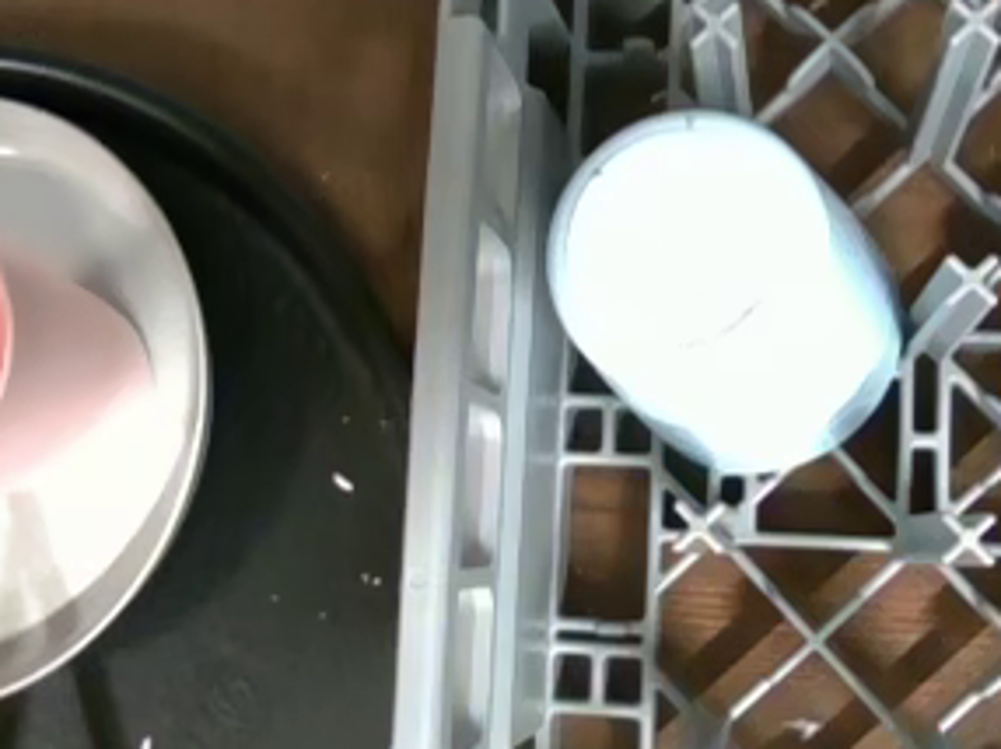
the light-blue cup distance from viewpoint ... 21.9 cm
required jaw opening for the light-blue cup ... 5.7 cm
